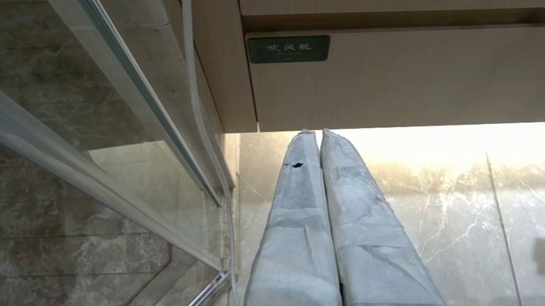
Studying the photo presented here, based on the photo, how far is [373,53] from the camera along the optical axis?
0.507 m

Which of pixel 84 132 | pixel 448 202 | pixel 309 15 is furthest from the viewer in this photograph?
pixel 448 202

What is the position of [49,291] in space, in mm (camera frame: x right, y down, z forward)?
(-446, 279, 804)

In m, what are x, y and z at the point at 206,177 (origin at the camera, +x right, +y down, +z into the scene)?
(-0.106, 0.041, 0.652)

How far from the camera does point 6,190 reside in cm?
89.6

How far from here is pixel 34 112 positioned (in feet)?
0.710

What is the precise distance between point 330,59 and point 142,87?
9.77 inches

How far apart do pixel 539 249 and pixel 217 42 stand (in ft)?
2.624

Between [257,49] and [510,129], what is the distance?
0.739 metres

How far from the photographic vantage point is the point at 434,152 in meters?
0.922

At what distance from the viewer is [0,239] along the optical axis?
85.3 cm

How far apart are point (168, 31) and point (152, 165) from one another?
0.426 ft

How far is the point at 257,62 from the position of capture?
1.695 feet

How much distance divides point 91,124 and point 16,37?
8.6 centimetres

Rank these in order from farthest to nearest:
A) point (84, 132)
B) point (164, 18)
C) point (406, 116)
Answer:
point (406, 116) > point (164, 18) > point (84, 132)

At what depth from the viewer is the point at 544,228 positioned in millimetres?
847

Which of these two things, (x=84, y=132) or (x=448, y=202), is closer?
(x=84, y=132)

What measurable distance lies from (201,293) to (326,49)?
53.9 cm

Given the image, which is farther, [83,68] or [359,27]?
[359,27]

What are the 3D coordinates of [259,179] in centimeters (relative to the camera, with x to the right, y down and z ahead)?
(-2.8, 6.2, 91.6)

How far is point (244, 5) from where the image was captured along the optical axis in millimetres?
425

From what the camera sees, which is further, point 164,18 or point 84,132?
point 164,18

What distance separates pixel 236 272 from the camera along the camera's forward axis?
0.832m
